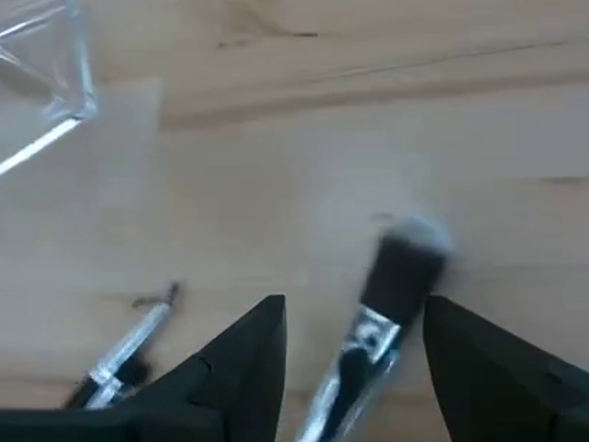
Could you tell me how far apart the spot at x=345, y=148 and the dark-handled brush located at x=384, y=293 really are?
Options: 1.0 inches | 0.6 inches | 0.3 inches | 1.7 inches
1.7 inches
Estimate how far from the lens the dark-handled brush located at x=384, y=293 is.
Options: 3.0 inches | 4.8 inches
4.8 inches
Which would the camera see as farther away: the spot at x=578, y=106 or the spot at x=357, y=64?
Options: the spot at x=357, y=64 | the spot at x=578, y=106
the spot at x=357, y=64
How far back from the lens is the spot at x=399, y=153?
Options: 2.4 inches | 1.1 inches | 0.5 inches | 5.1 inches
5.1 inches
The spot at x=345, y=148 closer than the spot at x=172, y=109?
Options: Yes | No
Yes
